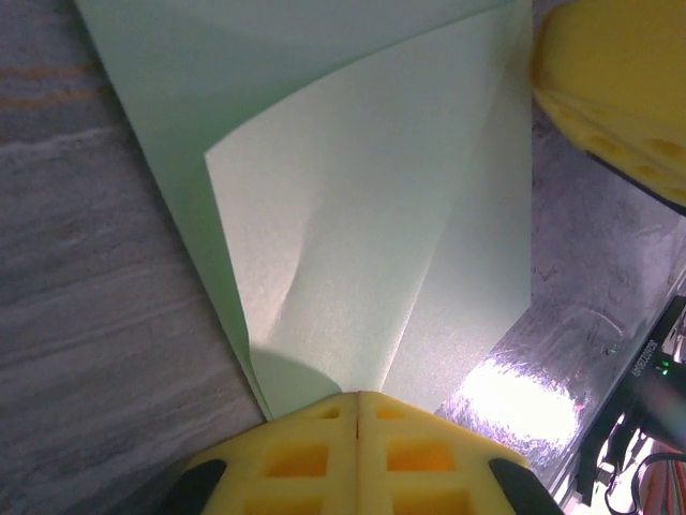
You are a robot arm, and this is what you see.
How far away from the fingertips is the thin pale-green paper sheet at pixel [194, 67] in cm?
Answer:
7.4 cm
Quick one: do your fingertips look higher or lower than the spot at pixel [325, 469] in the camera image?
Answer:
higher
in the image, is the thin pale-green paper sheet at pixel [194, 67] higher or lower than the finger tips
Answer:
higher
